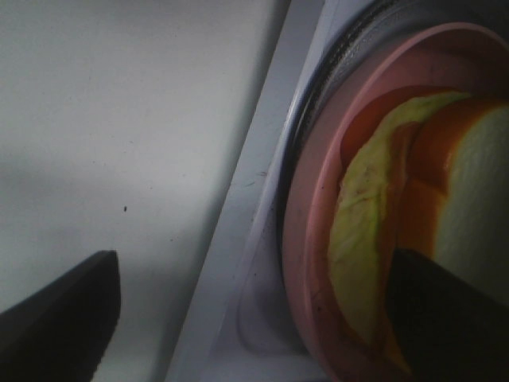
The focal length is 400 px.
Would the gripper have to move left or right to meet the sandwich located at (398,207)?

Right.

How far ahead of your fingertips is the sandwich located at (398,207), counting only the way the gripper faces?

7.5 centimeters.

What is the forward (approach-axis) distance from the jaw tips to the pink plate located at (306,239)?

4.5 centimeters.

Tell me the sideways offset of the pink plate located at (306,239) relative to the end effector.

2.3 centimeters right.

